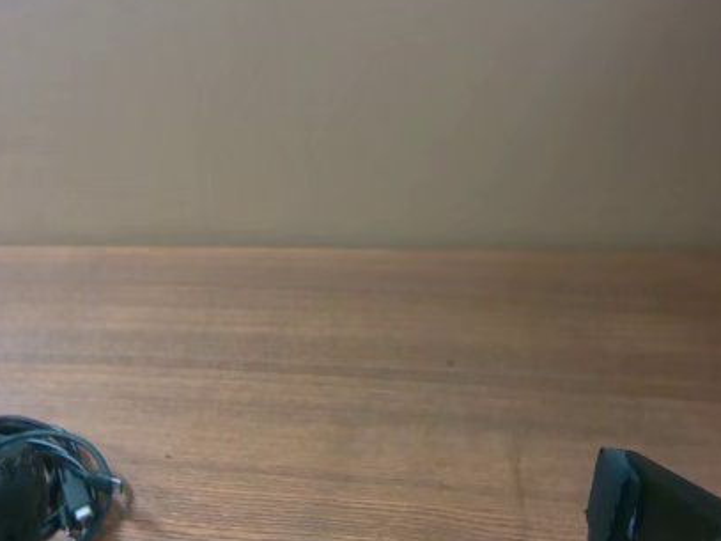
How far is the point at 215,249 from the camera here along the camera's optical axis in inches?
25.20

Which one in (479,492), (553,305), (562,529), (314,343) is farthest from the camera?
(553,305)

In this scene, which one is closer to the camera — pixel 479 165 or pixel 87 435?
pixel 87 435

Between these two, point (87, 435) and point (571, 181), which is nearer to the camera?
point (87, 435)

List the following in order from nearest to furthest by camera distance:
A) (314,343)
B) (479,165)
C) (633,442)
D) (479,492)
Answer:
(479,492) < (633,442) < (314,343) < (479,165)

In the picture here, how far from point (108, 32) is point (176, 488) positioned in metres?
0.46

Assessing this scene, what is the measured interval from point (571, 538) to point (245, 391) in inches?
8.91

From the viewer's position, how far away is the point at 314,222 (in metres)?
0.64

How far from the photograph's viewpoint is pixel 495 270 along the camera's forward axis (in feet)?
1.91

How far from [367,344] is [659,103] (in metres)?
0.38

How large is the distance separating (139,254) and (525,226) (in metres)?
0.43

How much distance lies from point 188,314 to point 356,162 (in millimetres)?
237

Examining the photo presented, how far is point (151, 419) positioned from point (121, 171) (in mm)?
344

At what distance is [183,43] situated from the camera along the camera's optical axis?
562 millimetres

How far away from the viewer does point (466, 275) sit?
571mm

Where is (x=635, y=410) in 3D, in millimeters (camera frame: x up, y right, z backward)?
(-92, 181, -389)

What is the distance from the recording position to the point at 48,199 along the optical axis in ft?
2.11

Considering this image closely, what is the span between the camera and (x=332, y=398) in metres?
0.40

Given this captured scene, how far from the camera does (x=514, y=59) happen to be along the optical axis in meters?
0.56

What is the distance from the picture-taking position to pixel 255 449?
14.08 inches

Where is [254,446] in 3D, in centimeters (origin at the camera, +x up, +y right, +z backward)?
(-11.1, -6.7, -36.1)

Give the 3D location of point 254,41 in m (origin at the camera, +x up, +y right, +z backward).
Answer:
(0.226, -0.105, -0.559)

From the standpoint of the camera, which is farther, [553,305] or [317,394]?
[553,305]
